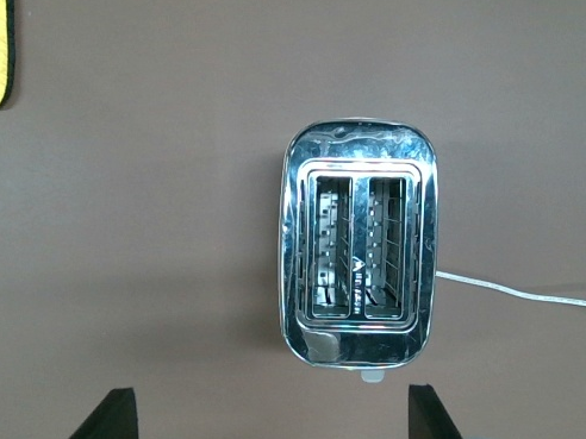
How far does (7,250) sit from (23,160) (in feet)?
0.42

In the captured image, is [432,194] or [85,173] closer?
[432,194]

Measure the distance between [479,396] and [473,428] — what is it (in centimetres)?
4.7

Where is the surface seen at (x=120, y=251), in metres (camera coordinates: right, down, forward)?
(-0.238, 0.045, 0.642)

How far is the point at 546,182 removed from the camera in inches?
24.26

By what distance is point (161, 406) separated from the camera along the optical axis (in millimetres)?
649

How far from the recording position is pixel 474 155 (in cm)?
61.9

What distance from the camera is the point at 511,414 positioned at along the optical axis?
0.63 metres

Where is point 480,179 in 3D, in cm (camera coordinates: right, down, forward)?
(25.5, -5.5, 62.0)

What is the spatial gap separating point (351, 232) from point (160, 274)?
1.028 ft

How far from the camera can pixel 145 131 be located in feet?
2.08

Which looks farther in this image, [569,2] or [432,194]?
[569,2]

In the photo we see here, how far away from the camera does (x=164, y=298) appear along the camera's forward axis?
2.108 ft

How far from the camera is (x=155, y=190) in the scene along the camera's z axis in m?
0.64

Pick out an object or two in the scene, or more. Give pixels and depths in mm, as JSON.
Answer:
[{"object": "toaster", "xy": [359, 243], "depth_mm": 450}]

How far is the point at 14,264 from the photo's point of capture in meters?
0.65

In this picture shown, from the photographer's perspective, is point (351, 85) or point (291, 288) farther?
point (351, 85)

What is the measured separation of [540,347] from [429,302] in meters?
0.29
